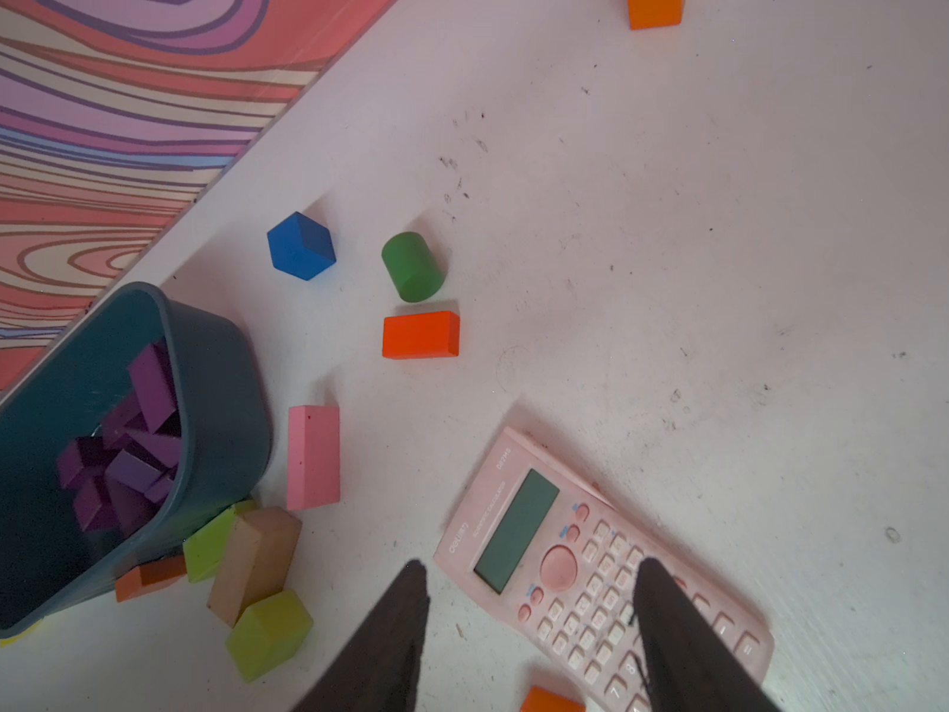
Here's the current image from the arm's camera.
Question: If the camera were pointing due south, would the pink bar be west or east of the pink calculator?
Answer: east

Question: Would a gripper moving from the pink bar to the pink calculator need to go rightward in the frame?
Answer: yes

